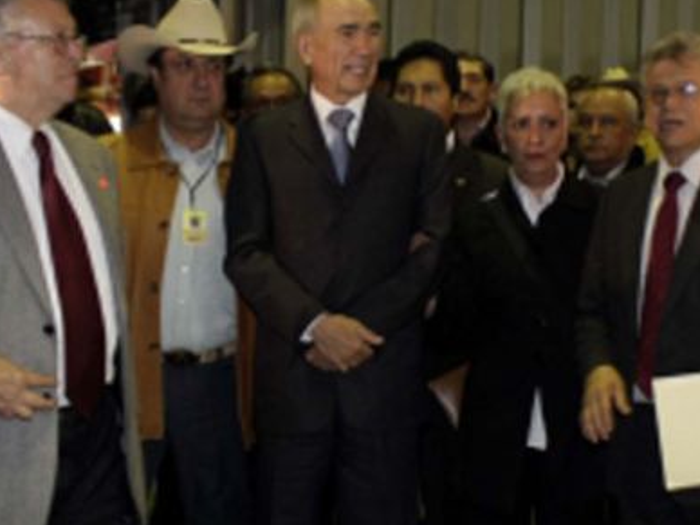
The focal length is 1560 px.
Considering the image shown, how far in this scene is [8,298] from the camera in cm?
306

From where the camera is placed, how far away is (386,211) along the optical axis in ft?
13.1

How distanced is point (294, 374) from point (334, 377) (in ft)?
0.33

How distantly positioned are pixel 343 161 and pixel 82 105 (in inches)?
110

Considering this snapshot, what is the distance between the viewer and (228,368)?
4396 mm

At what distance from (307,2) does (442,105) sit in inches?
45.5

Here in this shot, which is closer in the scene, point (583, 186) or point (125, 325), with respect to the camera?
point (125, 325)

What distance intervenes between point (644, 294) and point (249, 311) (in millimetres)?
1202

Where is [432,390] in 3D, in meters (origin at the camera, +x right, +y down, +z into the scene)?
(0.24, 0.38, 4.63)

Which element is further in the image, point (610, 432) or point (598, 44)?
point (598, 44)

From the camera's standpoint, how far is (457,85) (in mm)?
5306

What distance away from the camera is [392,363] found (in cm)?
398

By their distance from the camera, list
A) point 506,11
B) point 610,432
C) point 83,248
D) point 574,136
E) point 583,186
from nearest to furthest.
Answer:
point 83,248
point 610,432
point 583,186
point 574,136
point 506,11

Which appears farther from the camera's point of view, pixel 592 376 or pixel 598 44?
pixel 598 44

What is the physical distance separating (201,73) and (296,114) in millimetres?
577

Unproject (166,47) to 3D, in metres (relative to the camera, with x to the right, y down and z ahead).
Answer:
(-0.54, -0.63, 4.56)

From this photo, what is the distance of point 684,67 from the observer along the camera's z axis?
372 centimetres

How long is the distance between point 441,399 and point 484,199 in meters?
0.60

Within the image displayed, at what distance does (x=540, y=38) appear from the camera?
9.84 metres

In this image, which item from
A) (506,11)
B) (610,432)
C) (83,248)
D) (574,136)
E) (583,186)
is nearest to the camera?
(83,248)

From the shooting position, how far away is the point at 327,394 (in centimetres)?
394

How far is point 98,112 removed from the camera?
256 inches

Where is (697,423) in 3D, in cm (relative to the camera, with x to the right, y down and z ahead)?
(79, 36, 354)
